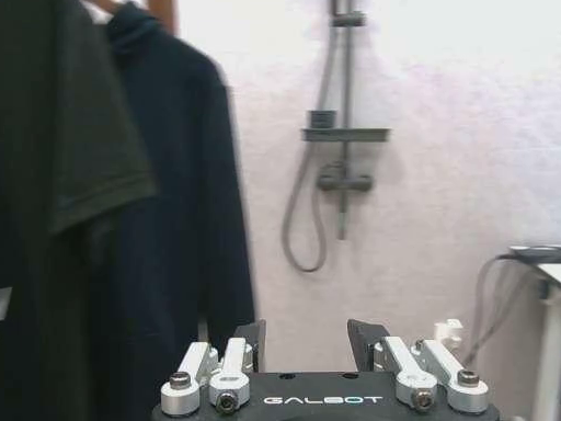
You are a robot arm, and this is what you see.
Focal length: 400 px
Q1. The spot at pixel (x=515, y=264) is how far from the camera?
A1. 1.38 m.

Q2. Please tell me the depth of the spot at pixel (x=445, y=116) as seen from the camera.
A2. 1.35 m.

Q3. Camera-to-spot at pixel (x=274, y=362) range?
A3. 1.63 m.

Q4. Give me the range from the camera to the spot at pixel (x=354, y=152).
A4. 1.42 m.

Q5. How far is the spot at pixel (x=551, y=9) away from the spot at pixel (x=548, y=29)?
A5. 0.06 m.

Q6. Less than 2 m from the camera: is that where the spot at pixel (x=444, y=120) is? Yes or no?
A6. Yes.

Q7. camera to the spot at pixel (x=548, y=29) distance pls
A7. 1.27 m.

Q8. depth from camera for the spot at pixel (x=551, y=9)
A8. 1.26 m.

